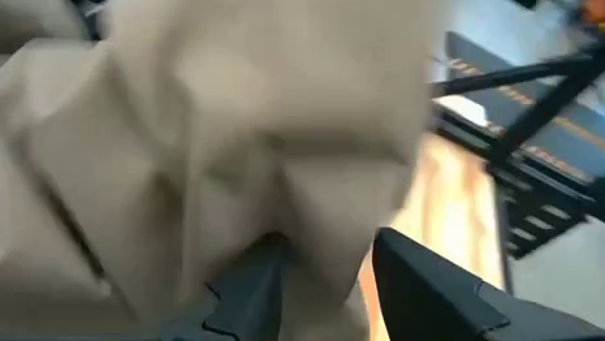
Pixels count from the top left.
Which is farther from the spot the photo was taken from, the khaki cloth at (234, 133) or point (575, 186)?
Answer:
Point (575, 186).
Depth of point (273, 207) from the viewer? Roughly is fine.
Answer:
10 cm.
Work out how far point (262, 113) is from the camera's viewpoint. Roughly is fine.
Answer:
9 cm.
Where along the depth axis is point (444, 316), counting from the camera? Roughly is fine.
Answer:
7 cm.
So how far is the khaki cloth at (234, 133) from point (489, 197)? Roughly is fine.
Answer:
80 cm.
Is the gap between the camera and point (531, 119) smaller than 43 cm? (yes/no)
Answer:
No.
